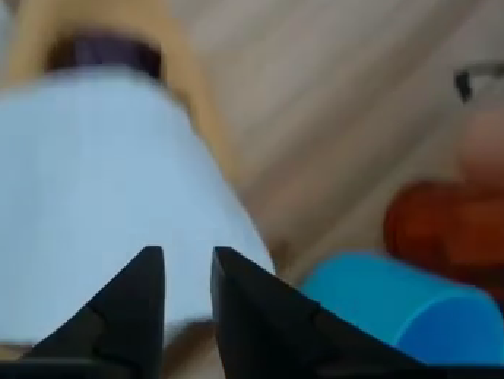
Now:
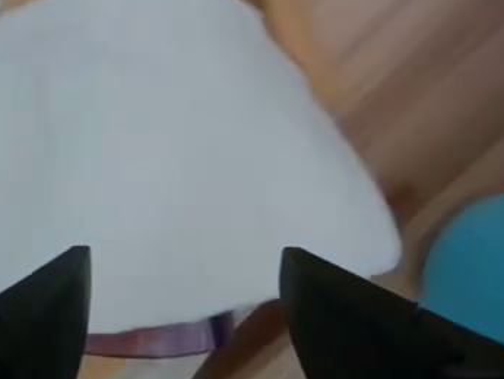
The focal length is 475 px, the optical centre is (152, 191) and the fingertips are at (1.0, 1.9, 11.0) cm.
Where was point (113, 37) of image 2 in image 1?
[88, 125]
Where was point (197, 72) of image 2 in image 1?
[146, 156]
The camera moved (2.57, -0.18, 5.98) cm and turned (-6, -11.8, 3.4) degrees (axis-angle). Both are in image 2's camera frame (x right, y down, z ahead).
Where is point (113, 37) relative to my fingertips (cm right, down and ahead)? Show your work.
Same point in image 1: (88, 125)
Lens distortion: small
With the camera's turn undone = (88, 125) rotated by (6, 11.8, -3.4) degrees = (181, 75)
Disparity in x = 181 - 113 = 68 px
Pixels from centre = 181 - 152 = 29 px
Depth = (focal length × move right - pixels from centre × move ahead) / disparity = (475 × 2.57 - 29 × 5.98) / 68 = (1220.75 - 173.42) / 68 = 1047.33 / 68 = 15.4 cm
Right of the camera = (x - centre x) × depth / focal length = (113 - 152) × 15.4 / 475 = -1.3 cm
Down from the camera = (y - centre y) × depth / focal length = (37 - 191) × 15.4 / 475 = -5.0 cm
Offset = (right, down, depth) - fingertips = (-1.3, -5.0, 15.4) - (1.0, 1.9, 11.0) = (-2.3, -6.9, 4.4) cm
Between the fingers? no
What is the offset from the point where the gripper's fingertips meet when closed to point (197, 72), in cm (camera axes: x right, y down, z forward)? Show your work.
Same point in image 1: (146, 156)
Lens distortion: small
With the camera's turn undone = (146, 156) rotated by (6, 11.8, -3.4) degrees = (242, 102)
Disparity in x = 242 - 197 = 45 px
Pixels from centre = 242 - 152 = 90 px
Depth = (focal length × move right - pixels from centre × move ahead) / disparity = (475 × 2.57 - 90 × 5.98) / 45 = (1220.75 - 538.2) / 45 = 682.55 / 45 = 15.2 cm
Right of the camera = (x - centre x) × depth / focal length = (197 - 152) × 15.2 / 475 = 1.4 cm
Down from the camera = (y - centre y) × depth / focal length = (72 - 191) × 15.2 / 475 = -3.8 cm
Offset = (right, down, depth) - fingertips = (1.4, -3.8, 15.2) - (1.0, 1.9, 11.0) = (0.4, -5.7, 4.2) cm
Between the fingers? no
